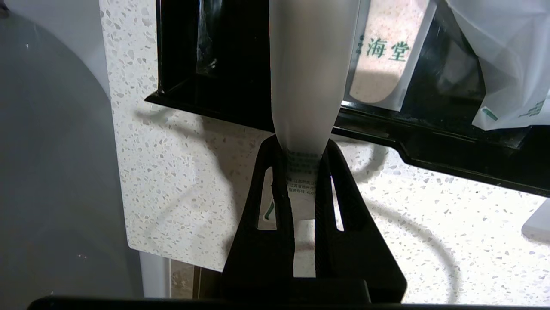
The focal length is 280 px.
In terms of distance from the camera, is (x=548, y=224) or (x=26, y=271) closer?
(x=548, y=224)

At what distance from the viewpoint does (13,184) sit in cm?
107.7

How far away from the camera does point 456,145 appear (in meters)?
0.152

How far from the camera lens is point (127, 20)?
0.568 feet

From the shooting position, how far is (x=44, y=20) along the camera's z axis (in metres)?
0.422

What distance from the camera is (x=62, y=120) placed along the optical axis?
90.1cm

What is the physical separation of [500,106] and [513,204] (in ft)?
0.380

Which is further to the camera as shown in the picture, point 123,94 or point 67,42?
point 67,42

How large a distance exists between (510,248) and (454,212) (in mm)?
58

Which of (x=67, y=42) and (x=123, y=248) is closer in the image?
(x=67, y=42)

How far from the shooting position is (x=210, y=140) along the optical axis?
8.15 inches

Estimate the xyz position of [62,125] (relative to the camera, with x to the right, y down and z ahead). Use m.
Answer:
(-0.699, -0.101, 0.911)

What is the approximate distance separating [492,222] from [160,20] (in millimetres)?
252

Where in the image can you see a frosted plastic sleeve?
(307, 86)

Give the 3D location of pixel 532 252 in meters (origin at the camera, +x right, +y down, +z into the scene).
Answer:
(0.199, 0.075, 0.213)

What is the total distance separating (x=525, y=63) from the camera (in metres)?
0.112

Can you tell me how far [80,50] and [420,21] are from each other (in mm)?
492

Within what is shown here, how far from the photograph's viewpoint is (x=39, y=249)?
1244 millimetres
